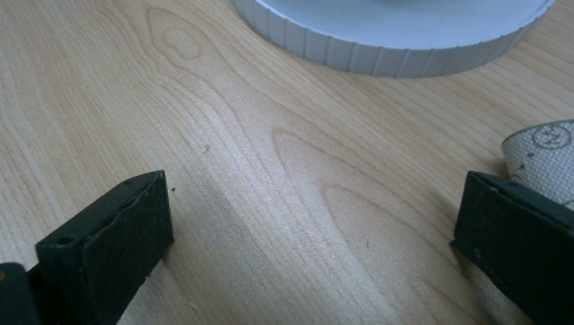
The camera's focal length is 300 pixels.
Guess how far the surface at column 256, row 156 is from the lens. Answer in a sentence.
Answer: Its depth is about 10.9 centimetres.
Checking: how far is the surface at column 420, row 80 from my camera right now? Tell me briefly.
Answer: 12.5 centimetres or so.
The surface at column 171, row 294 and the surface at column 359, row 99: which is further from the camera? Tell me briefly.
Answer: The surface at column 359, row 99, I'd say.
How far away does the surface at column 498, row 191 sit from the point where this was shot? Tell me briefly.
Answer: Roughly 6.9 centimetres.
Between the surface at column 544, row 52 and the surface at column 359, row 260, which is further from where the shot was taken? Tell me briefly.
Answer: Farther: the surface at column 544, row 52
